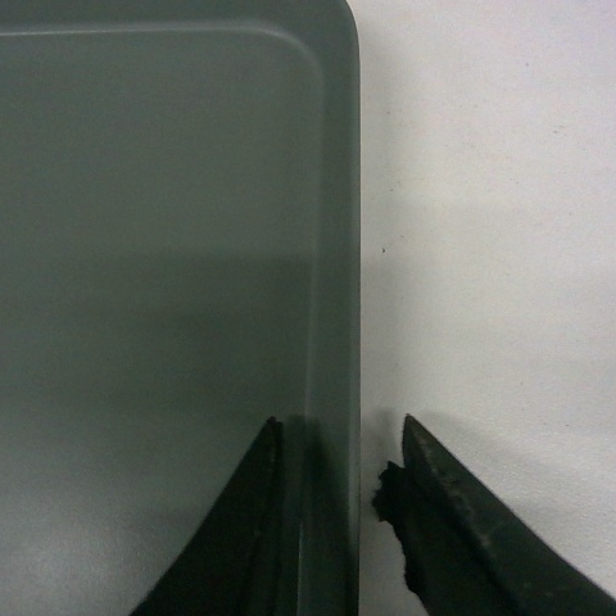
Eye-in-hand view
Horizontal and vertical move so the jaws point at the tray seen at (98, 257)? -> Approximately 2.1 in left and 0.9 in up.
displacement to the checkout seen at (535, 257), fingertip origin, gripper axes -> About 2.0 in right, 0.8 in up and 1.5 in forward.
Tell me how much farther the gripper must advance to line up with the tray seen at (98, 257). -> Approx. 1.4 in.
